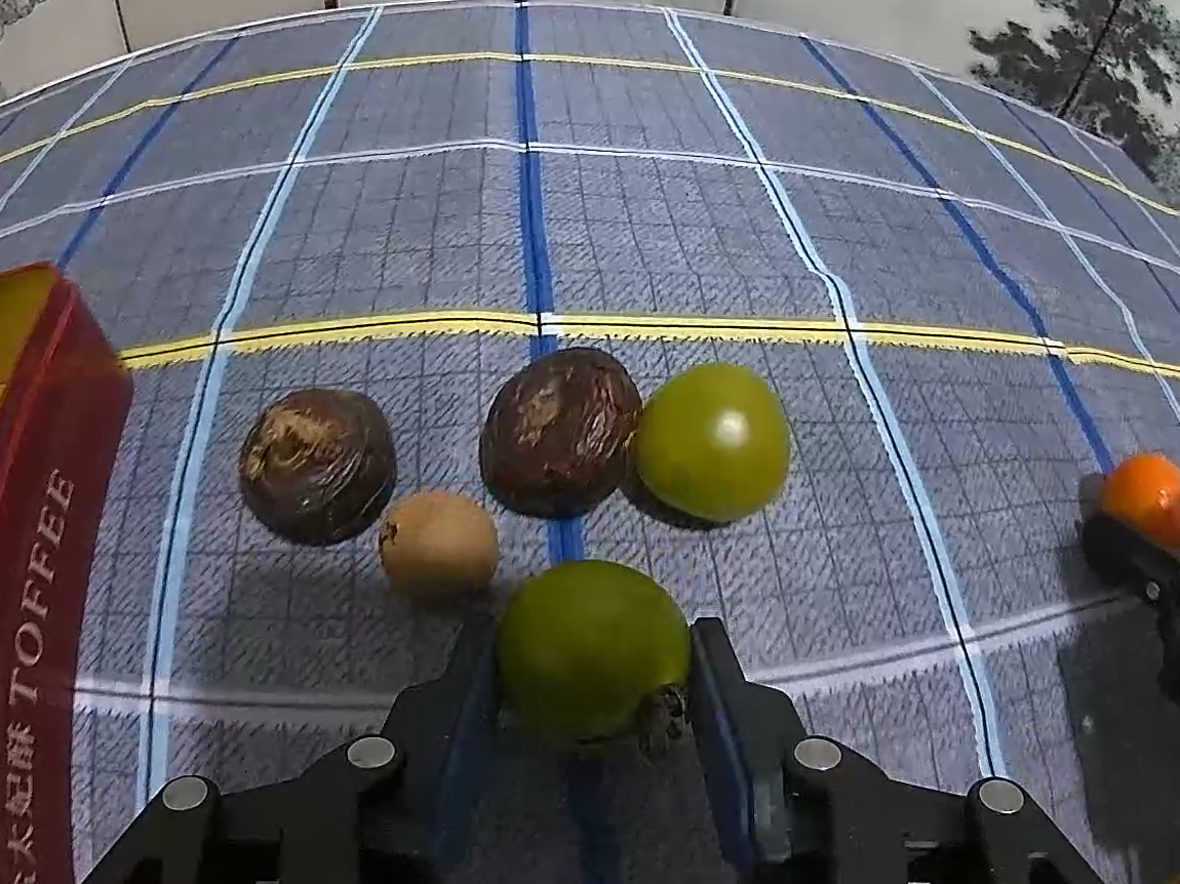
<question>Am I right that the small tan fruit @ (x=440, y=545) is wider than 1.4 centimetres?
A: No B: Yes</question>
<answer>B</answer>
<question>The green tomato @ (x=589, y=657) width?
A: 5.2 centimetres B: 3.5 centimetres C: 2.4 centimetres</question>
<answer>B</answer>
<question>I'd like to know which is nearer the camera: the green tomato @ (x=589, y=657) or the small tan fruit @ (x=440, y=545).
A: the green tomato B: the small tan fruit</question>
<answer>A</answer>
